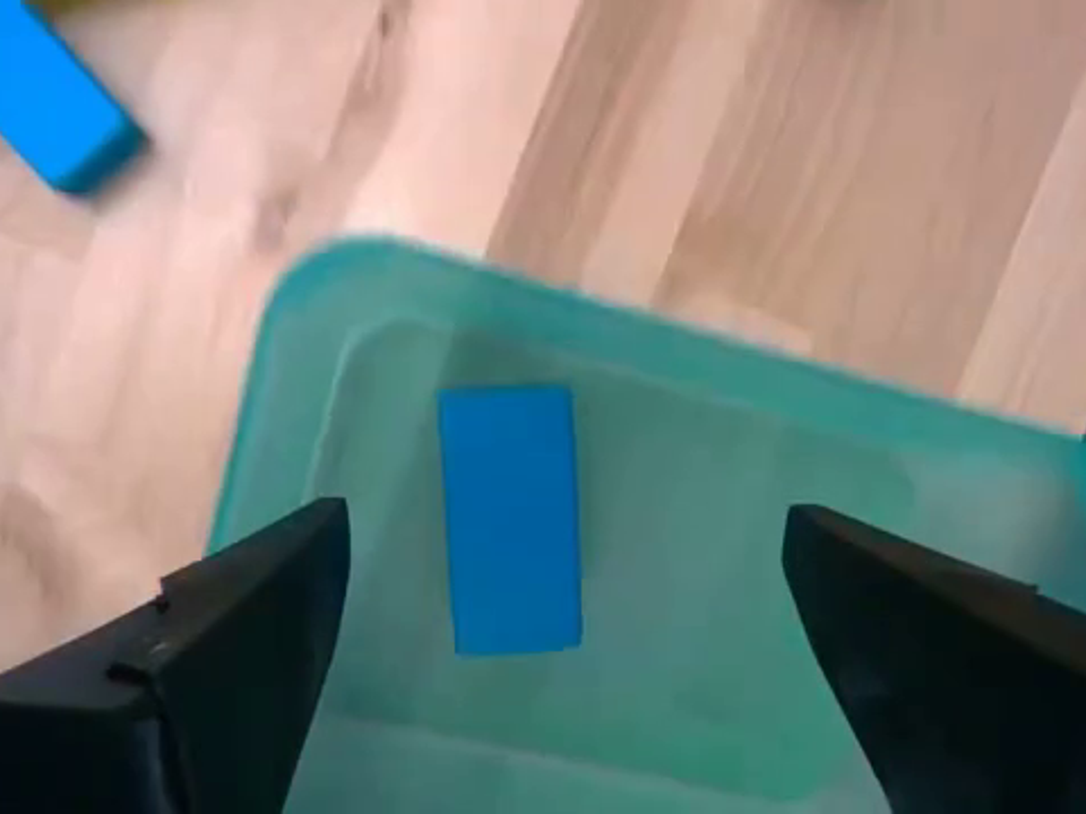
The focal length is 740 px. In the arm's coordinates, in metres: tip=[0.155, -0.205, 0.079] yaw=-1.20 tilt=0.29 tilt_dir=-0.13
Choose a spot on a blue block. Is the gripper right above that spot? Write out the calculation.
Blue block: at (507, 444)
Where the gripper would land: (506, 474)
Offset right in the picture ≈ 0.001 m
Offset up in the picture ≈ 0.007 m
Picture right, in the arm's axes = (cos(yaw), sin(yaw)) = (cos(-1.20), sin(-1.20)) = (0.362, -0.932)
Picture up, in the arm's axes = (-sin(yaw), cos(yaw)) = (0.932, 0.362)
Move = offset right * picture right + offset up * picture up = 0.001 * (0.362, -0.932) + 0.007 * (0.932, 0.362) = (0.007, 0.002) m
New position = tip + move = (0.155, -0.205) + (0.007, 0.002) = (0.162, -0.203) m
Length of the move = sqrt(0.007^2 + 0.002^2) = 0.007 m
Lined up (within 0.02 m)? 0.007 < 0.02, so yes
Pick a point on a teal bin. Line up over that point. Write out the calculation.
Teal bin: at (668, 720)
Where the gripper would land: (506, 474)
Offset right in the picture ≈ 0.052 m
Offset up in the picture ≈ -0.078 m
Picture right, in the arm's axes = (cos(yaw), sin(yaw)) = (cos(-1.20), sin(-1.20)) = (0.362, -0.932)
Picture up, in the arm's axes = (-sin(yaw), cos(yaw)) = (0.932, 0.362)
Move = offset right * picture right + offset up * picture up = 0.052 * (0.362, -0.932) + (-0.078) * (0.932, 0.362) = (-0.054, -0.077) m
New position = tip + move = (0.155, -0.205) + (-0.054, -0.077) = (0.101, -0.282) m
Length of the move = sqrt((-0.054)^2 + (-0.077)^2) = 0.094 m
Lined up to begin with (within 0.02 m)? 0.094 >= 0.02, so no
